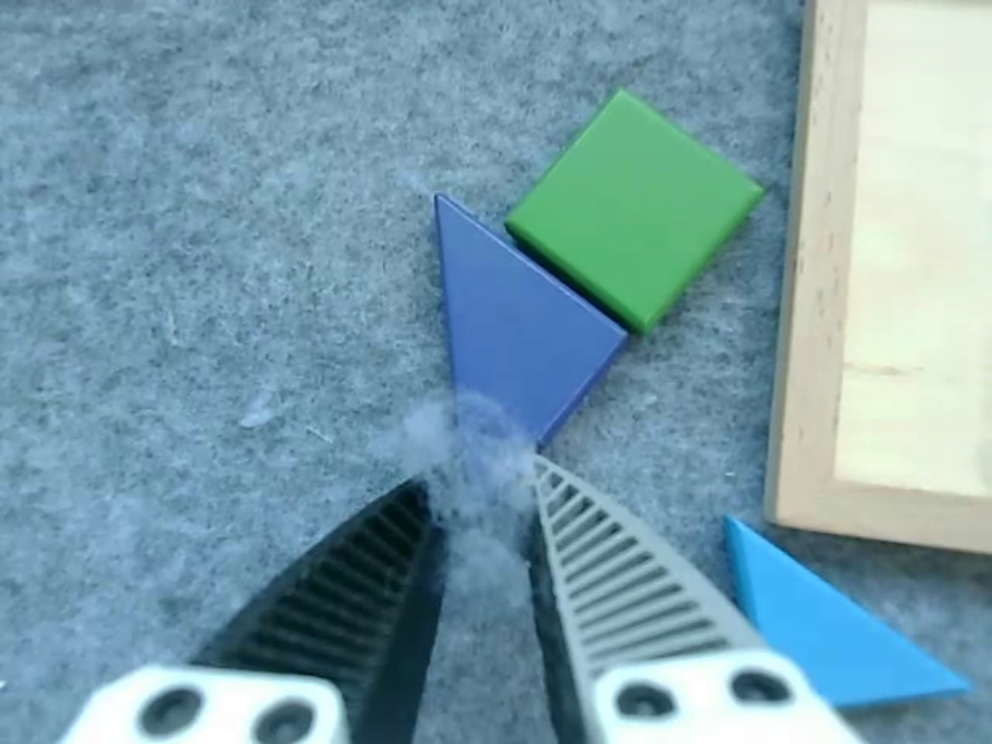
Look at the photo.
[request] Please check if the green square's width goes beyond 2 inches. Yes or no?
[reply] no
